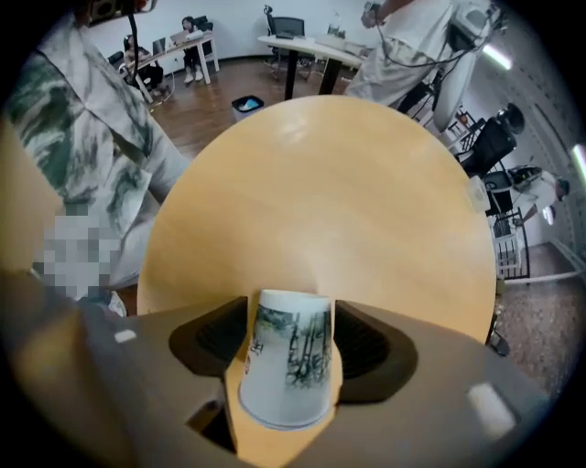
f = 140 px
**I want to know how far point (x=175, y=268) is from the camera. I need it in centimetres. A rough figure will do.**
Somewhere near 12 cm.

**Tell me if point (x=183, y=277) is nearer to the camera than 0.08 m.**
no

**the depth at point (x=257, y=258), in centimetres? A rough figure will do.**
Approximately 13 cm.

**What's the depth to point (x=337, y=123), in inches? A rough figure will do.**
It's roughly 8 in from the lens.

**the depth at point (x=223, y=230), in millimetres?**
Around 132 mm.

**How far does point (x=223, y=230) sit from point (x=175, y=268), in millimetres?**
I get 67 mm.

